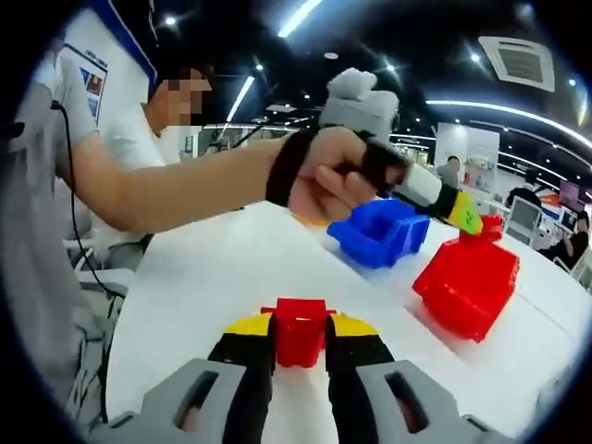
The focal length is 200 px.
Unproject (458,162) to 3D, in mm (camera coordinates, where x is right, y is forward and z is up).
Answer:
(2232, 1982, 858)

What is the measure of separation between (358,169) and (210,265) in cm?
22.8

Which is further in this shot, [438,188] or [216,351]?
[438,188]

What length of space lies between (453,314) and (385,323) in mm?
80

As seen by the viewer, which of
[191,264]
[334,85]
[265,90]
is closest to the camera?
[334,85]

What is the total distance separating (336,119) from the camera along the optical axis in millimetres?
153

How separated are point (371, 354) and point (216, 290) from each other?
193 millimetres

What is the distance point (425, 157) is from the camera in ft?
14.296

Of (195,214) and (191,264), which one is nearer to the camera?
(195,214)

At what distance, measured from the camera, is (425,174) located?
0.408 feet

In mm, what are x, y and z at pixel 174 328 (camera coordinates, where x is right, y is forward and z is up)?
(-123, 141, -103)

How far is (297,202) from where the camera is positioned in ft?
0.561

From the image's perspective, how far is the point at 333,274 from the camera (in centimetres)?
26.2

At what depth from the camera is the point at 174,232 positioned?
13.18 inches

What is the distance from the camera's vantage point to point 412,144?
14.910 feet

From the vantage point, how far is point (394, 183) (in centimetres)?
13.7

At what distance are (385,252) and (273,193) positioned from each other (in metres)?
0.173

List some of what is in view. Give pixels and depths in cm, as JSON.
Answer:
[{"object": "red block", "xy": [299, 329], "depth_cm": 10.4}, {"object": "white desk", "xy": [203, 277], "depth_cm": 22.6}]
